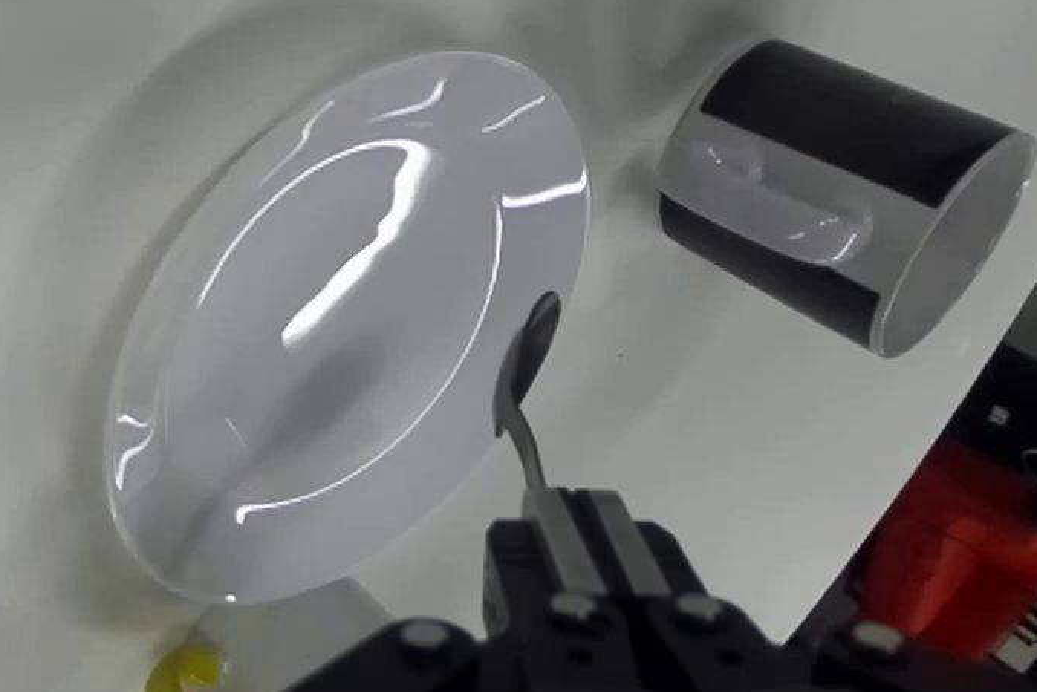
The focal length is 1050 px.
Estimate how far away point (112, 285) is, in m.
0.264
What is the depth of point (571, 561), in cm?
14.0
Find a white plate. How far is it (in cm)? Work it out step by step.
Position in the image: (380, 238)
Edges: (198, 598), (481, 54)
Size in pixels = sqrt((481 - 198)^2 + (598 - 54)^2) = 613 px
True size: about 18.6 cm
Depth = focal length * true size / size in pixels = 1050 * 18.6 / 613 = 31.9 cm
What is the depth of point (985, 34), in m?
0.547
